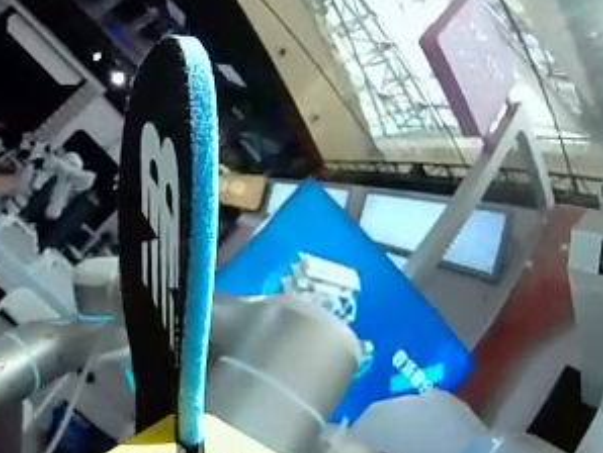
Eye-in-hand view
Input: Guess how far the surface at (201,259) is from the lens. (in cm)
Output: 9.1
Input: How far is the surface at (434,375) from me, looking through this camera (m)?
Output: 1.548
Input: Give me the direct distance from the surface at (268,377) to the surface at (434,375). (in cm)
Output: 139.6
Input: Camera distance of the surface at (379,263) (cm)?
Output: 153.6
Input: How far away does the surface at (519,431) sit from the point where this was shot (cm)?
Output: 171.2
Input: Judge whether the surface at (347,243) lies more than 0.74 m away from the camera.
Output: Yes.
